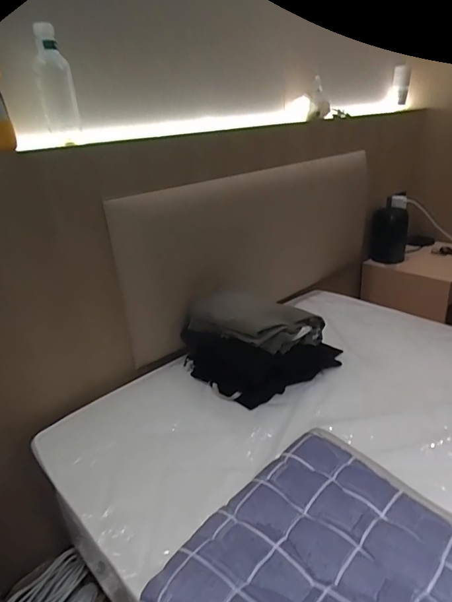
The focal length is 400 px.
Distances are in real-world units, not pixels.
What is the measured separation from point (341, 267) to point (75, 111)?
1.145 meters

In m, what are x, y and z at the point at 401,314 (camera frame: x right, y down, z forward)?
(0.616, 0.048, 1.416)

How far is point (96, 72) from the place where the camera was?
101.3cm

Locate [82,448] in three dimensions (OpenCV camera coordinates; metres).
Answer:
(-0.332, 0.343, 0.936)

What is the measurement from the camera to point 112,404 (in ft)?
3.511

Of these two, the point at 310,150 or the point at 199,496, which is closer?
the point at 199,496

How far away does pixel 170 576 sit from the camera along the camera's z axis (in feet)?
1.881

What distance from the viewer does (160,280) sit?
123.2 centimetres

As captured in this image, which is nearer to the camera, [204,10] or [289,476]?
[289,476]

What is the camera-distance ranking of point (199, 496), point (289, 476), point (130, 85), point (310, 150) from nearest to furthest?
point (289, 476), point (199, 496), point (130, 85), point (310, 150)

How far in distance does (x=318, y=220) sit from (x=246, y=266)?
36.0 cm

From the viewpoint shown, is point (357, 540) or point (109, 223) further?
point (109, 223)

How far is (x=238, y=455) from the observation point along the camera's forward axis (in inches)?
34.17

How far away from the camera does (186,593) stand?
1.778 ft

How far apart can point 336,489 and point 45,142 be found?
3.163ft

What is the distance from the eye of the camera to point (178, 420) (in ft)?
3.289

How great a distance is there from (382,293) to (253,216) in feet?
2.335

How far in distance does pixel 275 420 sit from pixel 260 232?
0.774m

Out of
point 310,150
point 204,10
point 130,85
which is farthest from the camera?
point 310,150

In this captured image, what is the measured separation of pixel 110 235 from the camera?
41.01 inches

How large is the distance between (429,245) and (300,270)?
0.798 m

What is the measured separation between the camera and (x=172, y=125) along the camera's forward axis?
48.11 inches

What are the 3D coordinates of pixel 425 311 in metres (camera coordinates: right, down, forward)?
(0.808, 0.042, 1.634)
